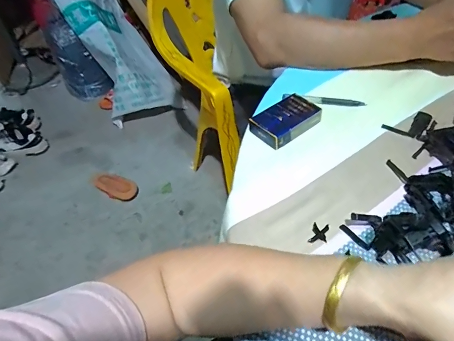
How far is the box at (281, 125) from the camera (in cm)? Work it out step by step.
Opposite edges: (259, 139), (314, 104)
Physical size across the line of sight: about 9.0 cm
Size in the image = sqrt((314 - 259)^2 + (139 - 104)^2) = 65 px
Focal length: about 340 px
Distance = focal length * physical size / size in the image = 340 * 9.0 / 65 = 47.1 cm
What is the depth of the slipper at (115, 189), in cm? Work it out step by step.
Opposite edges: (93, 179), (137, 194)
Physical size across the line of sight: about 20.2 cm
Size in the image = sqrt((137 - 93)^2 + (194 - 179)^2) = 46 px
Distance = focal length * physical size / size in the image = 340 * 20.2 / 46 = 149.3 cm
